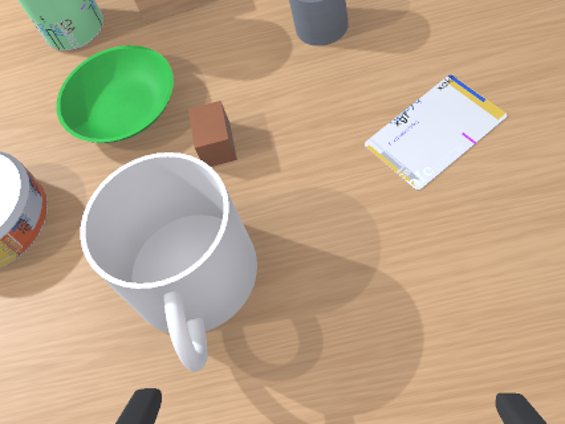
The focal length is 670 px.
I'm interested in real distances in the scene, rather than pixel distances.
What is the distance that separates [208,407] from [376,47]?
289mm

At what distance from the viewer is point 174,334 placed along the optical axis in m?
0.35

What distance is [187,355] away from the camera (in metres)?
0.36

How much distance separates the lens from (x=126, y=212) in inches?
16.74

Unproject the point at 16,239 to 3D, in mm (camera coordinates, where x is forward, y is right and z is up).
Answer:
(458, -180, -18)

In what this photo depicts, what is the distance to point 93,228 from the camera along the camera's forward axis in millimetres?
394

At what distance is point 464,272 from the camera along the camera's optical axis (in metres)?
0.41

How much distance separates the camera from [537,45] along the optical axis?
1.591 feet

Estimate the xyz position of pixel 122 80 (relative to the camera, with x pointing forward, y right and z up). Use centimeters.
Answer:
(53.4, -12.7, 10.5)

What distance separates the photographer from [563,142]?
17.45 inches

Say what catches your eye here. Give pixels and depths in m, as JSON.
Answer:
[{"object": "mug", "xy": [165, 239], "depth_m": 0.456}, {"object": "block", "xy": [212, 134], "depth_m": 0.464}, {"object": "bowl", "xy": [114, 94], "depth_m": 0.528}, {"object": "cylinder", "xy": [317, 3], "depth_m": 0.483}, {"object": "card", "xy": [435, 131], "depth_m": 0.464}]

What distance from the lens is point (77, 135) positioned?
1.614 ft

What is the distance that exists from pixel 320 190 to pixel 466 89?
0.13 metres
